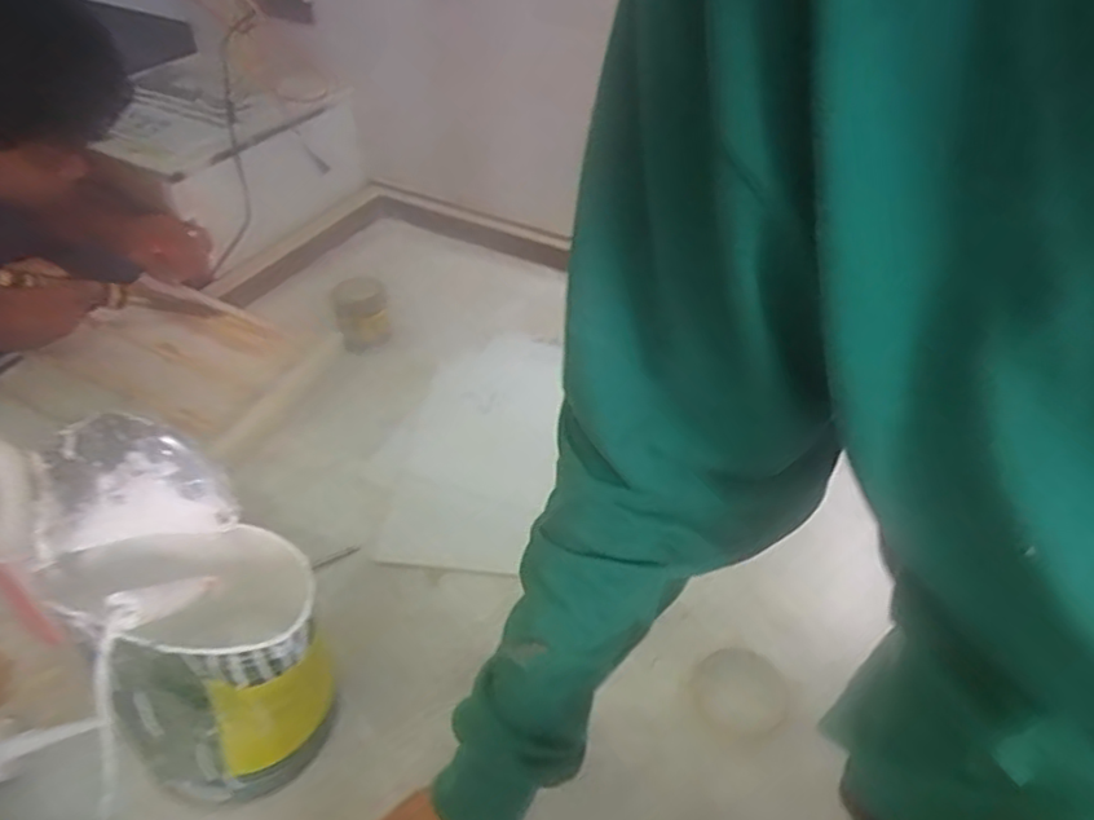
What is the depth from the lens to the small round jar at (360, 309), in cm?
101.3
